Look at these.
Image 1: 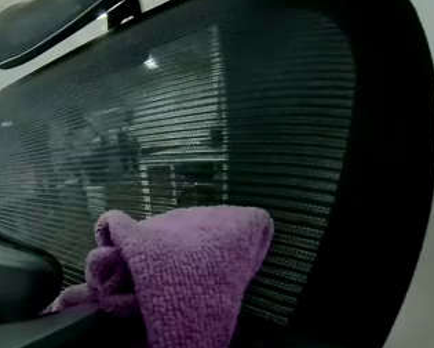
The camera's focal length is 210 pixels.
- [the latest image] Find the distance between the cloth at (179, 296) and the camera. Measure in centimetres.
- around 5.7 cm
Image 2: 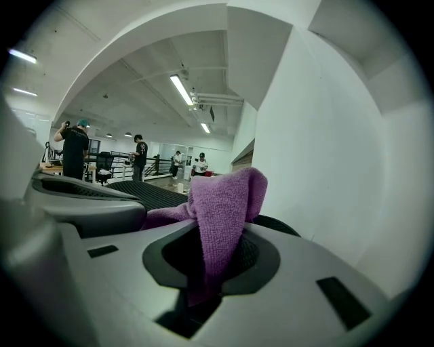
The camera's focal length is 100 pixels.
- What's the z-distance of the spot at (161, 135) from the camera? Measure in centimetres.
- around 428.3 cm
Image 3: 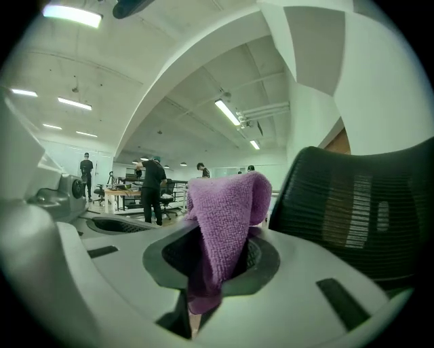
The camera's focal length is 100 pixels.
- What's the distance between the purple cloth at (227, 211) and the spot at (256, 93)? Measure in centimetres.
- around 293.9 cm
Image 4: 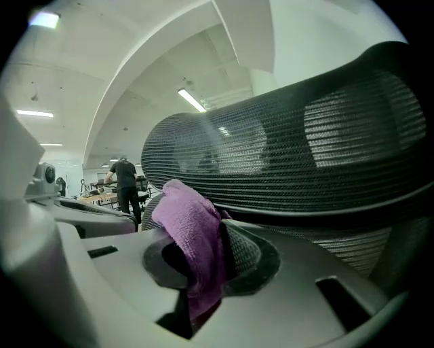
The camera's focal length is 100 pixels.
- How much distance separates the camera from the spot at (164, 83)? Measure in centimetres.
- around 192.7 cm
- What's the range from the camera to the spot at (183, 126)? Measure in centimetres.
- around 12.7 cm
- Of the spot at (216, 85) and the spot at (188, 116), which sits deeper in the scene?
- the spot at (216, 85)
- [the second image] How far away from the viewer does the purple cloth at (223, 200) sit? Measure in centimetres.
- around 7.6 cm
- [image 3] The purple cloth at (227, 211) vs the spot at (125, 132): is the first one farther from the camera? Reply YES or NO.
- NO
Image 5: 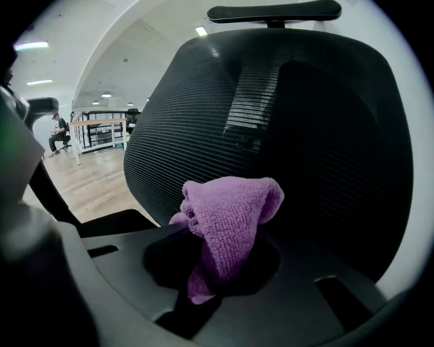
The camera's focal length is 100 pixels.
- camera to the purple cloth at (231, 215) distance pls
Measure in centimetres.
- around 6.6 cm
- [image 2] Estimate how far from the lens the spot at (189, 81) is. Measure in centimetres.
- around 209.2 cm
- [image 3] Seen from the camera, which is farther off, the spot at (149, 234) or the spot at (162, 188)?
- the spot at (162, 188)
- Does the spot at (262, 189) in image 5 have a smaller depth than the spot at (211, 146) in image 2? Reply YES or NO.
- YES
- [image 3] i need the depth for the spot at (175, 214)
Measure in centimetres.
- around 286.2 cm
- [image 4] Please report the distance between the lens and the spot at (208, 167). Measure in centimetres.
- around 10.3 cm
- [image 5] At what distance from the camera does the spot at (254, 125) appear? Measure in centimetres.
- around 9.3 cm
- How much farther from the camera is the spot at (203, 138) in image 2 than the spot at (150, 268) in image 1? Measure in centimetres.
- 441.8 cm
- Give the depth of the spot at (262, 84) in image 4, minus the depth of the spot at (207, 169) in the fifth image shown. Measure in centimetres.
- 80.6 cm
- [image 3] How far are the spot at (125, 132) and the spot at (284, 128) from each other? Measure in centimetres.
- around 477.8 cm
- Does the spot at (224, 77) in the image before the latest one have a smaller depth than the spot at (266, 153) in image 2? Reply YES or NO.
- NO
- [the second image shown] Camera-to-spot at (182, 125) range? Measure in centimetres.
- around 431.4 cm
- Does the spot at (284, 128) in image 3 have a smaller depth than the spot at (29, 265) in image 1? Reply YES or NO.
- NO
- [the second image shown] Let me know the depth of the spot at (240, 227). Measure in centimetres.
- around 7.2 cm
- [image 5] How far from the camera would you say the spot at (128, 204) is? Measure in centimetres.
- around 71.7 cm
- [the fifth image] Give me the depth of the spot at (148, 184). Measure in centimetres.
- around 14.9 cm
